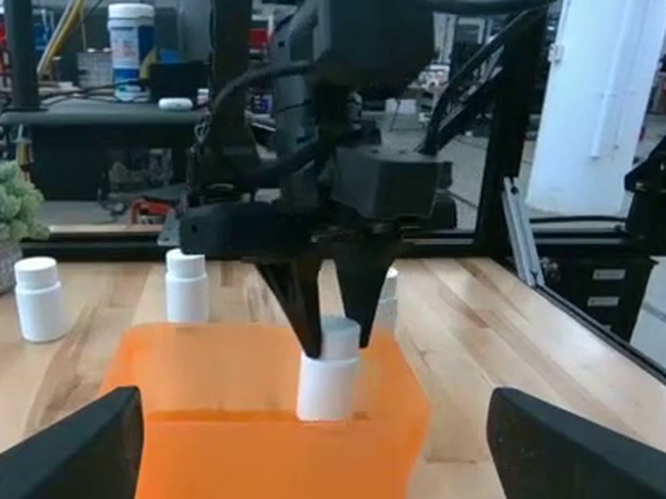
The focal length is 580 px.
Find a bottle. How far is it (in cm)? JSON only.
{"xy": [41, 312], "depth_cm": 55.0}
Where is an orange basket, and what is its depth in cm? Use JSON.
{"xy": [235, 458], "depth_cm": 32.9}
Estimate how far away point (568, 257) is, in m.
0.847
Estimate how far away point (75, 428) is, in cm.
8.5
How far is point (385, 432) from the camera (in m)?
0.324
